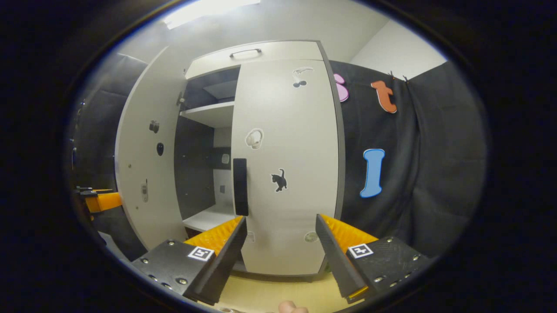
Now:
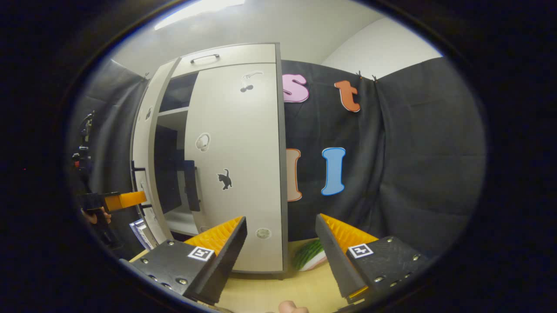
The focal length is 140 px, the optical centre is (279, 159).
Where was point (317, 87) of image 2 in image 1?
[356, 87]
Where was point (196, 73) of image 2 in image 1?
[237, 67]
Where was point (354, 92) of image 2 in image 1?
[390, 93]
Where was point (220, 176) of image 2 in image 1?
[274, 177]
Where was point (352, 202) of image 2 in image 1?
[388, 205]
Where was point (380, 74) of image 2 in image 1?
[410, 75]
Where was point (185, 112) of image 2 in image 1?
[230, 107]
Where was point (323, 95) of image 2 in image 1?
[362, 95]
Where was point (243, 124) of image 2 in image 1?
[300, 122]
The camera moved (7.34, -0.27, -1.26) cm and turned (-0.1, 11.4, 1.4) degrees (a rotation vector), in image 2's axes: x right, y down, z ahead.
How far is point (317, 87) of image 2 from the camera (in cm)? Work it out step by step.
In image 1: (356, 87)
Lens distortion: too large to triangulate
Depth by eye ≈ 71.9 cm
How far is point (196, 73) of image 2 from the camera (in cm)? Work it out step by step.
In image 1: (237, 67)
Lens distortion: too large to triangulate
Depth by eye ≈ 32.5 cm
